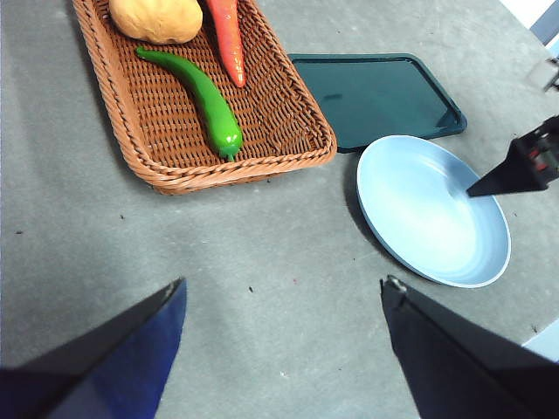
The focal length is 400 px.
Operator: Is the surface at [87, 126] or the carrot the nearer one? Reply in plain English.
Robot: The surface at [87, 126] is closest.
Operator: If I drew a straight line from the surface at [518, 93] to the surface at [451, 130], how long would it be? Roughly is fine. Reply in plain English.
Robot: Straight line: 267 millimeters.
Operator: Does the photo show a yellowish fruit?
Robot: Yes.
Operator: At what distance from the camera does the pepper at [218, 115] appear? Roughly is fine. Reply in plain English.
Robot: 377 millimeters from the camera.
